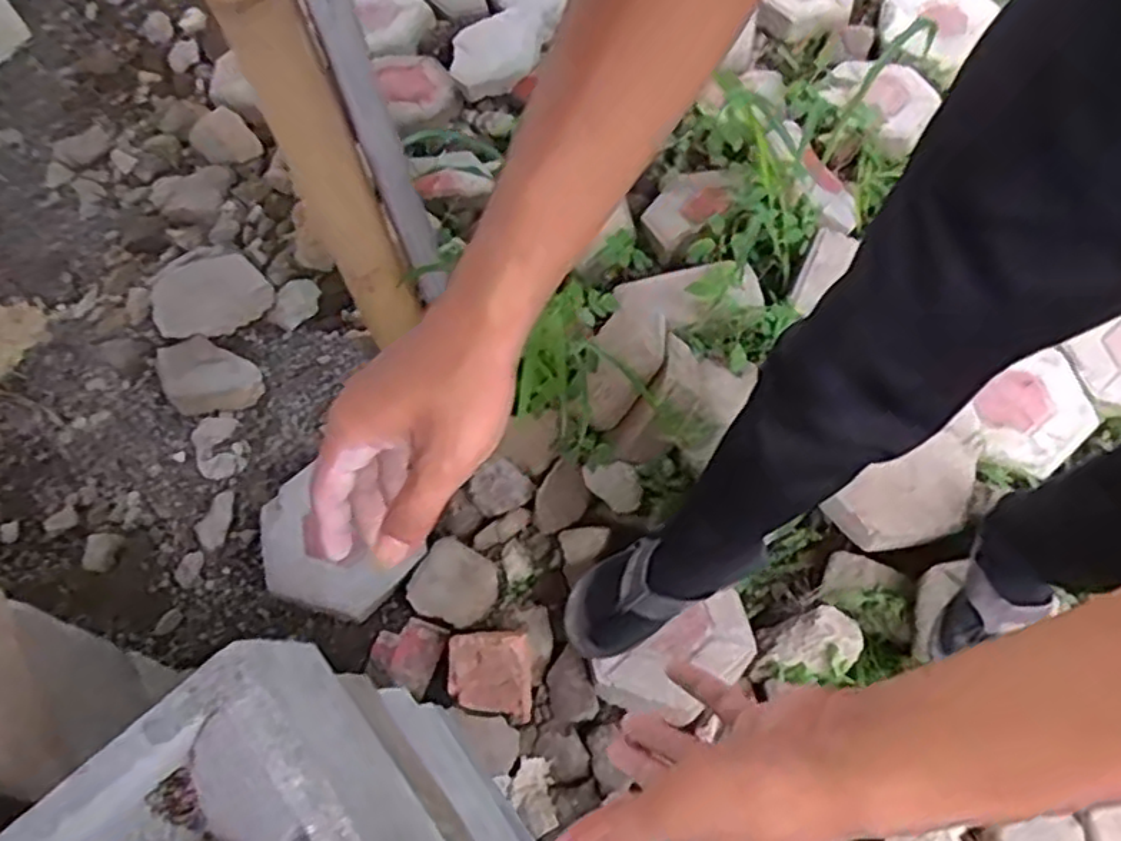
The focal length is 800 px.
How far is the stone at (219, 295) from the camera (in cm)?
124.0
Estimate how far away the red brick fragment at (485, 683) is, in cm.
94.4
